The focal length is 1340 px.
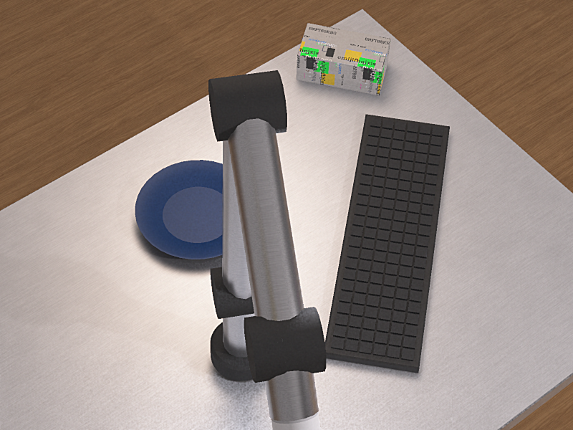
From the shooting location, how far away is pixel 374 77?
2059 mm

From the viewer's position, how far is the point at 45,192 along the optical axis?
1957 millimetres

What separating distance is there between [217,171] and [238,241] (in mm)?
453

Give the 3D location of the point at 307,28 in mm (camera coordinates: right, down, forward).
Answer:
(33, -293, 2094)

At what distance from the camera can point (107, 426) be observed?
5.679ft

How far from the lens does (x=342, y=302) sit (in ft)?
6.021

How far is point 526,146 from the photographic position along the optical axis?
3.025 m

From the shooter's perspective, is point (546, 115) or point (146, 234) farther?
point (546, 115)

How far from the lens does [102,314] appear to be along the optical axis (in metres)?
1.833

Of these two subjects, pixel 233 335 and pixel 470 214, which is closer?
pixel 233 335

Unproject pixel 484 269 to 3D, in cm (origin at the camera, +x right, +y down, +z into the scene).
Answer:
(28.1, 7.7, 189.6)

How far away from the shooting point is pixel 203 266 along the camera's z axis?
1.886m

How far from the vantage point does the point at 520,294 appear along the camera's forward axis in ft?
6.142

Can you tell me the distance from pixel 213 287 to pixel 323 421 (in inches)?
9.46

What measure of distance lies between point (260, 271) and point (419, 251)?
62.9cm

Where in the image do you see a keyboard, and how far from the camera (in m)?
(388, 245), 1.899 m

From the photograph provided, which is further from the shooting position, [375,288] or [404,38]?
[404,38]

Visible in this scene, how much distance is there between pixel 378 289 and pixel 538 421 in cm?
88.9
